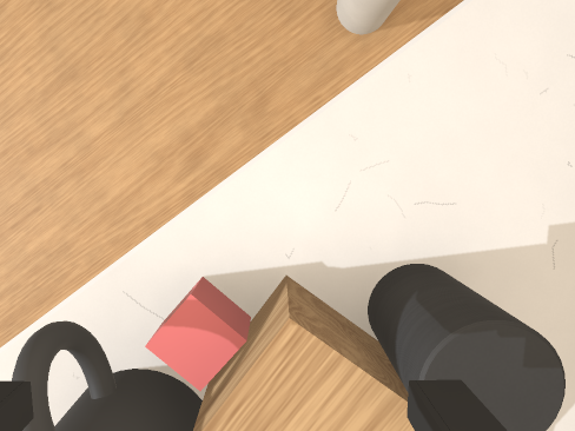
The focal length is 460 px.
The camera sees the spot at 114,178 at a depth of 84.1cm.
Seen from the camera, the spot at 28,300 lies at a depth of 86.2cm.
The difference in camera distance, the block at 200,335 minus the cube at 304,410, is 2.6cm.
